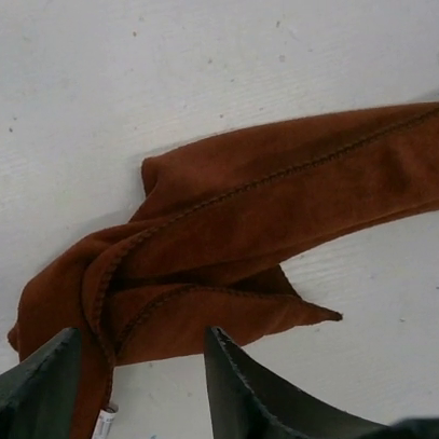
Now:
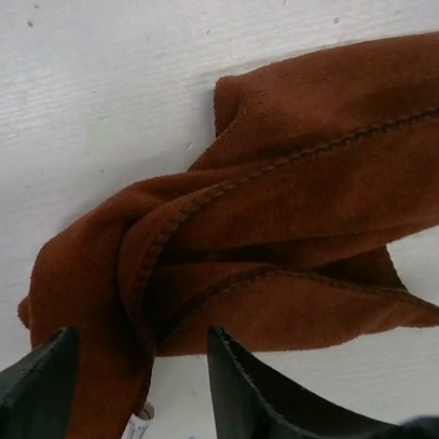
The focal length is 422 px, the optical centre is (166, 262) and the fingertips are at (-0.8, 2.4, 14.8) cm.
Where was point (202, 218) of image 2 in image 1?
[140, 254]
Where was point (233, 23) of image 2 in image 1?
[152, 121]
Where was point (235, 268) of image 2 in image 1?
[167, 287]
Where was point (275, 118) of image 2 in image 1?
[183, 182]
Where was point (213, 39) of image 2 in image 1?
[139, 132]
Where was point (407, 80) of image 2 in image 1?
[272, 151]
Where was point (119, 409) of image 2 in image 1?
[89, 411]
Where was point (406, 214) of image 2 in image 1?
[283, 241]
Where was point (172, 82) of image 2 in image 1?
[112, 163]
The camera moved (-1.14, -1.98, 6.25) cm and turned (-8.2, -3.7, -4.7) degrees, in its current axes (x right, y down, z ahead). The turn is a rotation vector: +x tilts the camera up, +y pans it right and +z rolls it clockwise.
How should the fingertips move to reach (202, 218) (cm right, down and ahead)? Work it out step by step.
In image 1: (140, 254)
Lens distortion: small
Corrected for the turn = (140, 254) rotated by (8.2, 3.7, 4.7) degrees = (170, 192)
Disparity in x = 170 - 202 = -32 px
Pixels from centre = 170 - 166 = 4 px
Depth = (focal length * move right - pixels from centre * move ahead) / disparity = (422 * (-1.14) - 4 * 6.25) / (-32) = (-481.08 - 25) / (-32) = -506.08 / (-32) = 15.8 cm
Right of the camera = (x - centre x) * depth / focal length = (202 - 166) * 15.8 / 422 = 1.3 cm
Down from the camera = (y - centre y) * depth / focal length = (218 - 262) * 15.8 / 422 = -1.6 cm
From the fingertips = (right, down, depth) - fingertips = (1.3, -1.6, 15.8) - (-0.8, 2.4, 14.8) = (2.1, -4.0, 1.0) cm
Between the fingers? no
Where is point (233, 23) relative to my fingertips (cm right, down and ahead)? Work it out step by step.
In image 1: (152, 121)
Lens distortion: small
Corrected for the turn = (152, 121) rotated by (8.2, 3.7, 4.7) degrees = (194, 50)
Disparity in x = 194 - 233 = -39 px
Pixels from centre = 194 - 166 = 28 px
Depth = (focal length * move right - pixels from centre * move ahead) / disparity = (422 * (-1.14) - 28 * 6.25) / (-39) = (-481.08 - 175) / (-39) = -656.08 / (-39) = 16.8 cm
Right of the camera = (x - centre x) * depth / focal length = (233 - 166) * 16.8 / 422 = 2.7 cm
Down from the camera = (y - centre y) * depth / focal length = (23 - 262) * 16.8 / 422 = -9.5 cm
From the fingertips = (right, down, depth) - fingertips = (2.7, -9.5, 16.8) - (-0.8, 2.4, 14.8) = (3.5, -11.9, 2.0) cm
Between the fingers? no
